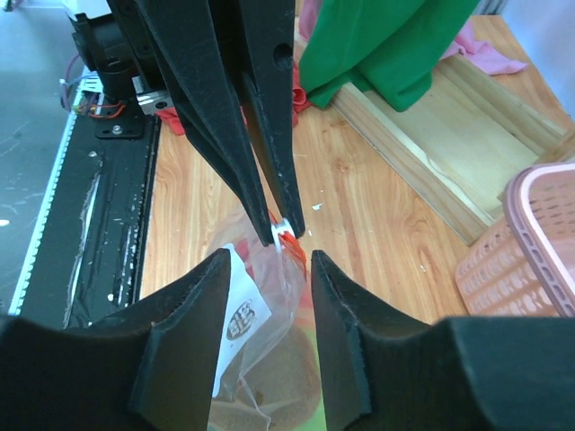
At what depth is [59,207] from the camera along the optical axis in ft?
1.507

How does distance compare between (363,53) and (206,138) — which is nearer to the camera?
(206,138)

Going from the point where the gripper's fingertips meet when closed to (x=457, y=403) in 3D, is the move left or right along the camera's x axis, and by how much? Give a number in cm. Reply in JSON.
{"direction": "right", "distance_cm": 2.2}

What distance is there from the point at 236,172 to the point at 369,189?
0.392m

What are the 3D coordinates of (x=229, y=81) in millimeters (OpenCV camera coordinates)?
(-20, -48, 128)

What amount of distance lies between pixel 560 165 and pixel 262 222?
0.321 meters

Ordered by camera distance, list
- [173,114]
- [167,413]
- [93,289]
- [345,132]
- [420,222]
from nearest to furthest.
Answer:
[167,413]
[93,289]
[420,222]
[173,114]
[345,132]

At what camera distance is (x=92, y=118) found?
54.3cm

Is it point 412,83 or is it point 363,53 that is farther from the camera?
point 412,83

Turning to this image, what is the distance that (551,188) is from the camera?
1.136 feet

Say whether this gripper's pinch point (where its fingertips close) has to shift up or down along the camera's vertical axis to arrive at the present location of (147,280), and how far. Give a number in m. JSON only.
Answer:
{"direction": "down", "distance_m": 0.062}

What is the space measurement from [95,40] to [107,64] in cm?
3.8

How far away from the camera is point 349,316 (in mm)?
80

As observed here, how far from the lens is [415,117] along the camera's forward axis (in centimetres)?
58.8

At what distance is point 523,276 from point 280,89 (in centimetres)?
29.5

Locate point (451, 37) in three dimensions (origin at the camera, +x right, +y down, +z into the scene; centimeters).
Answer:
(25.9, -27.4, 53.8)

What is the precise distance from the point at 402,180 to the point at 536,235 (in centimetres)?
25.4

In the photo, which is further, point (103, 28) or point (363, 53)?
point (363, 53)

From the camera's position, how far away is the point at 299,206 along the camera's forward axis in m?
0.159

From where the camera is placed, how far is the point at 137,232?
1.484 ft

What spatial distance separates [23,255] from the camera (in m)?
0.424

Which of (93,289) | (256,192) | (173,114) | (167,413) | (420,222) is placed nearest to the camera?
(167,413)

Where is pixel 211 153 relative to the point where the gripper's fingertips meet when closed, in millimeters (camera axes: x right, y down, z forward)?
(-30, -49, 27)

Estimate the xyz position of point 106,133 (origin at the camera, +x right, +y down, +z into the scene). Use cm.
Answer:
(-27.0, -12.1, 52.6)

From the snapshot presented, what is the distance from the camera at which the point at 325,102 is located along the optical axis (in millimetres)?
560

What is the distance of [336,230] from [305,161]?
0.403ft

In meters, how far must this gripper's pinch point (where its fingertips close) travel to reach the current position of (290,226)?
0.020
